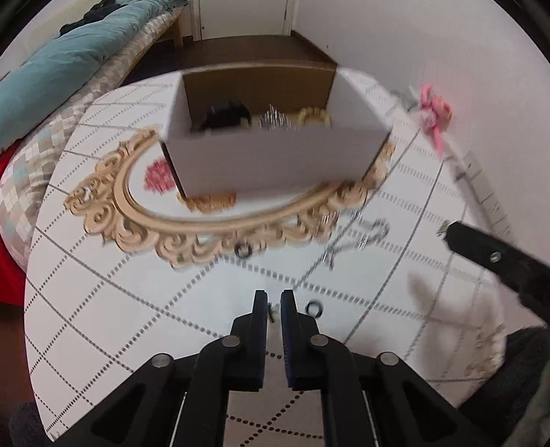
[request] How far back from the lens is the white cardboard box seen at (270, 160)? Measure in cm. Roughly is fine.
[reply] 17 centimetres
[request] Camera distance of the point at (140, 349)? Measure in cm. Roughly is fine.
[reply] 13 centimetres
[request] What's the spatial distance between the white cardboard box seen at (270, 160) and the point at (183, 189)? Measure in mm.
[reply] 75 millimetres
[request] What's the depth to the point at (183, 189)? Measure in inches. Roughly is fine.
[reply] 7 inches
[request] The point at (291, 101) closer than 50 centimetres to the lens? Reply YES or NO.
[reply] YES
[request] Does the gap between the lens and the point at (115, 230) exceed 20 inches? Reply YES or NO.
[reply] NO
